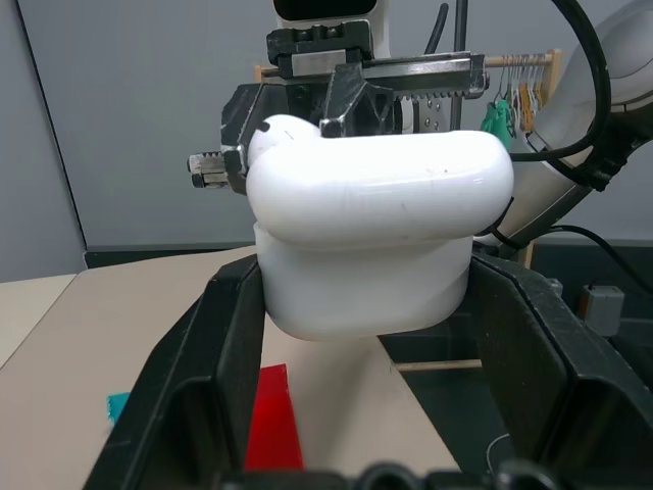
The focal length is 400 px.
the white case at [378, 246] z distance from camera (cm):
8
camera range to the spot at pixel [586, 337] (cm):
6
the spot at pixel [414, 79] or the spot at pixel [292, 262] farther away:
spot at pixel [414, 79]
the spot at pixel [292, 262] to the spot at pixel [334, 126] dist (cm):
3
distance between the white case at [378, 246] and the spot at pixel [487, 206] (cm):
2
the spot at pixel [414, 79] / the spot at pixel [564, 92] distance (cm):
22
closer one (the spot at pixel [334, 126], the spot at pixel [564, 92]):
spot at pixel [334, 126]
